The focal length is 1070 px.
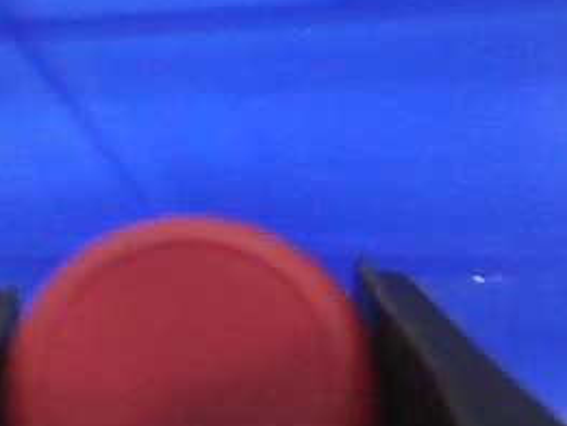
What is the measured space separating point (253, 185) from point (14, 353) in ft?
0.580

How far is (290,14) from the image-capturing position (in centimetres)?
20.7

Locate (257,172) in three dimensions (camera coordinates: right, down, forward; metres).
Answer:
(-0.006, -0.010, 0.271)

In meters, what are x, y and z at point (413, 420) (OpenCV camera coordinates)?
(0.011, 0.018, 0.097)

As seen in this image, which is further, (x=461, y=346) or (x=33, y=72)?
(x=33, y=72)

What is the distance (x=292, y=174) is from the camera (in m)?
0.270

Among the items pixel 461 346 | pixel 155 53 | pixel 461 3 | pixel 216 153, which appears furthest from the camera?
pixel 216 153

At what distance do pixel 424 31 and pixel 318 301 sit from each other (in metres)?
0.116

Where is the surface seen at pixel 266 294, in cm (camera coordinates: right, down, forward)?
(-0.2, 0.8, 10.6)

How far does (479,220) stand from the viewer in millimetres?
290

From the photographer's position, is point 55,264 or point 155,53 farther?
point 55,264

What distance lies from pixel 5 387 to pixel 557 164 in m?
0.181

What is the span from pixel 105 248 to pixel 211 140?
0.488 feet

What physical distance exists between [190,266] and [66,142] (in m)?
0.162

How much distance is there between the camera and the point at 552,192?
10.69 inches

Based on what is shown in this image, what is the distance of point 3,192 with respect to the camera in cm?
29.1

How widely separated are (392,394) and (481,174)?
16.8 centimetres

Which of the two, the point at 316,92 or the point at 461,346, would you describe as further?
the point at 316,92

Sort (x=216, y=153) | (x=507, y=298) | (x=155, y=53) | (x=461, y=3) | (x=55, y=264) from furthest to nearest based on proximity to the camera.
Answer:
(x=55, y=264) > (x=507, y=298) > (x=216, y=153) > (x=155, y=53) > (x=461, y=3)

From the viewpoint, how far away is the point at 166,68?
0.227 metres

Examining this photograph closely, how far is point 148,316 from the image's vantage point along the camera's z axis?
0.345 feet

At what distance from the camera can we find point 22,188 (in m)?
0.288

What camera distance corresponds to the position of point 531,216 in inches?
11.24
